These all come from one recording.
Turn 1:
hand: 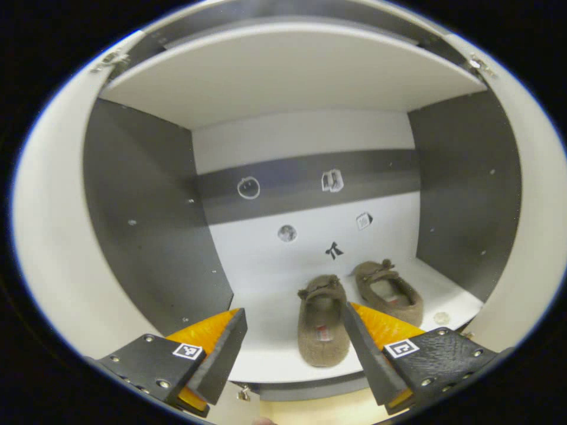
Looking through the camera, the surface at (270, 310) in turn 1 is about 35.2 cm away.
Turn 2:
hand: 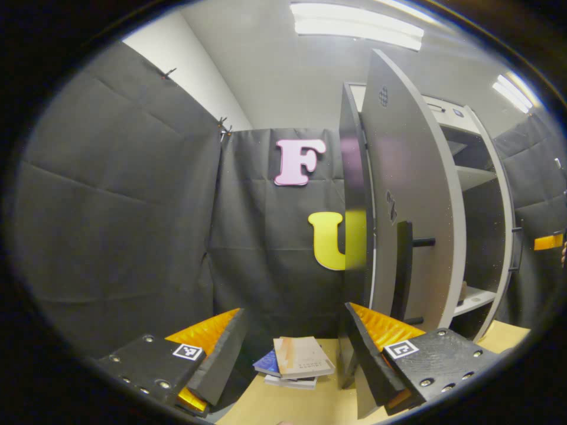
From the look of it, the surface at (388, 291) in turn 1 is 27.6 cm from the camera.
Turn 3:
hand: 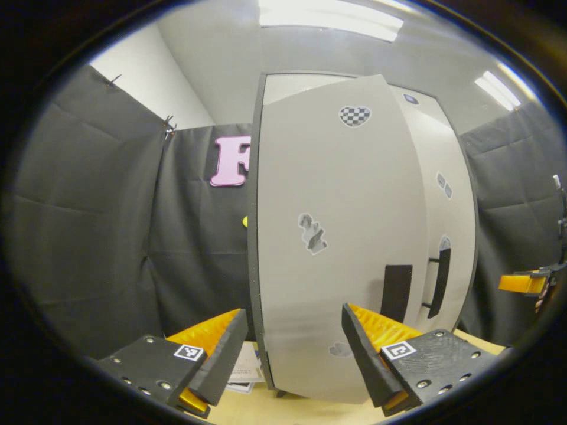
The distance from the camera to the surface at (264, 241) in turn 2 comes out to 86.5 cm.
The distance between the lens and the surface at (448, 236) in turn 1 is 28.9 cm.
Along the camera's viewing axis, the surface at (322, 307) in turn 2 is 76.8 cm out.
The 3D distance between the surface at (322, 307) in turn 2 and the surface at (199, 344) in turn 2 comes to 84.3 cm.
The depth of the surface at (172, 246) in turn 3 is 76.4 cm.
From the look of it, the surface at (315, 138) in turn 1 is 33.8 cm from the camera.
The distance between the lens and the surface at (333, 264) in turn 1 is 40.6 cm.
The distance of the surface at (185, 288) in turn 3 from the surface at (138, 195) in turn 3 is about 54.7 cm.
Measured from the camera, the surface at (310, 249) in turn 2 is 83.6 cm away.
